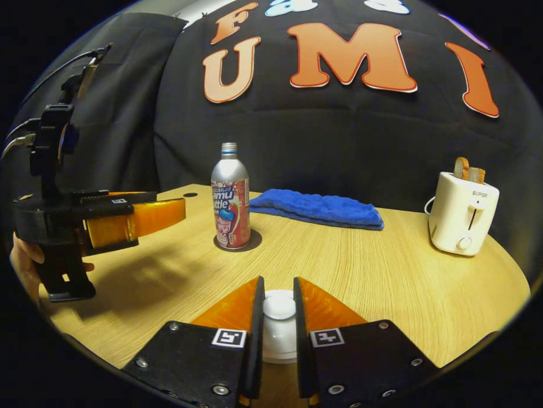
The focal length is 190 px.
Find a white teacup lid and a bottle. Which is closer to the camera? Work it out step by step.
White teacup lid: pixel (279, 307), depth ≈ 11.0 cm
Bottle: pixel (231, 200), depth ≈ 29.7 cm
Depths: 11.0 < 29.7
Closer to the camera: white teacup lid
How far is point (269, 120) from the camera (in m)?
0.55
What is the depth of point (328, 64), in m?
0.41
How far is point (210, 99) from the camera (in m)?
0.62
